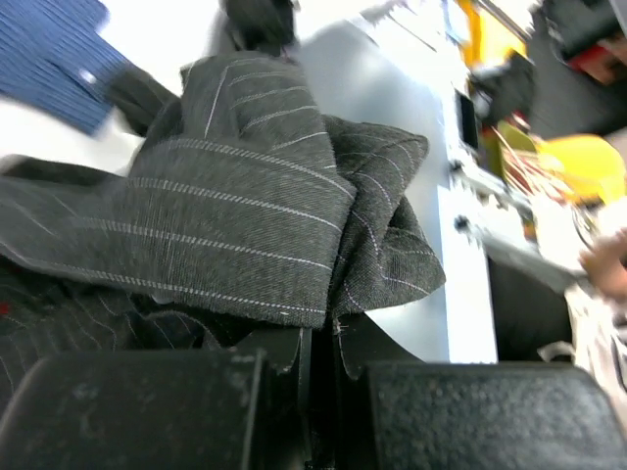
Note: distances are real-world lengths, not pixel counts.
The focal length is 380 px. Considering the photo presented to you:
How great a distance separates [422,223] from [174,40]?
47.5 cm

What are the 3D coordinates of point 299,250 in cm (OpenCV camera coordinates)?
(-0.5, 0.4, 9.8)

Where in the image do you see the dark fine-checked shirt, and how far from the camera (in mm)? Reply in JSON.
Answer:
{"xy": [246, 196], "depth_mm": 100}

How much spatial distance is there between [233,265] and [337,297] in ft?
0.098

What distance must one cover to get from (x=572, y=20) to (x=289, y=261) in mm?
5295

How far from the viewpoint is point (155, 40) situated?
0.480 meters

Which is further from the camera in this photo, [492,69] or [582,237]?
[492,69]

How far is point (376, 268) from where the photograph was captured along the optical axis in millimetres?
109

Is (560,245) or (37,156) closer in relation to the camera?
(37,156)

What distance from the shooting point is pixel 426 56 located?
0.866 metres

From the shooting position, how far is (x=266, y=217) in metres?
0.099

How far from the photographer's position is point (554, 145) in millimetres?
1612

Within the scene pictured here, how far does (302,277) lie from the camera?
3.78 inches

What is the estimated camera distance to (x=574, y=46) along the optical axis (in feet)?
13.134

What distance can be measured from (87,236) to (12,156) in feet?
1.110

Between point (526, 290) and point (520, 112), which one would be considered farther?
point (520, 112)

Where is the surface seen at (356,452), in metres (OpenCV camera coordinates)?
(0.005, 0.027, 0.047)

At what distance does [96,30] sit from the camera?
1.423 ft
